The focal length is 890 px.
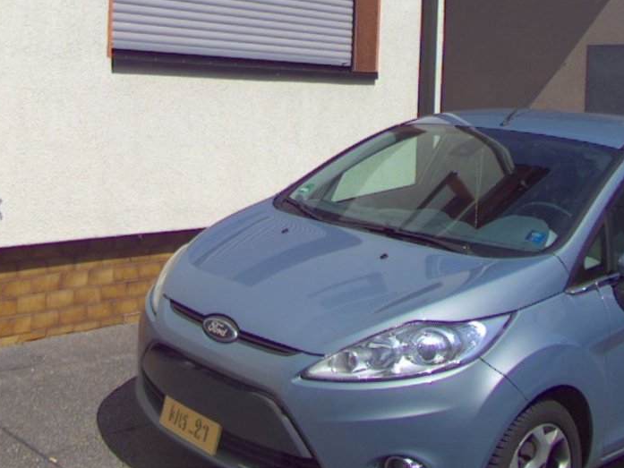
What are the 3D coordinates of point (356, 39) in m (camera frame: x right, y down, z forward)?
(0.34, -1.47, 7.12)

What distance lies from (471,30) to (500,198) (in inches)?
330

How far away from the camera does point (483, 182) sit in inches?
214

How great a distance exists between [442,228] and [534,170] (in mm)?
567

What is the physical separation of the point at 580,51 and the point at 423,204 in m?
8.04

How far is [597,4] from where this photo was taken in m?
12.1

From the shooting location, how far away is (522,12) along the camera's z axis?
12663mm

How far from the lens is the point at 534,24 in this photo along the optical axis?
43.9ft

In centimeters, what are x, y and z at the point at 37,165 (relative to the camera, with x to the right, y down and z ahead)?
(-150, -34, 471)

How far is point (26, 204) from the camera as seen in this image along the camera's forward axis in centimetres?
470

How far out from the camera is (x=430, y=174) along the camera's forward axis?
521 centimetres

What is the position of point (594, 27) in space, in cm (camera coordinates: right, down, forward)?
(349, -257, 1221)

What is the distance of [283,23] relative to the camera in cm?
646

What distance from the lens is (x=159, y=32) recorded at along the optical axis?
5.54 metres

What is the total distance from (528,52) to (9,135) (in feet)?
31.0

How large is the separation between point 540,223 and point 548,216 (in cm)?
10

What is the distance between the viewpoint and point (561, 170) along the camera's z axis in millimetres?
5805
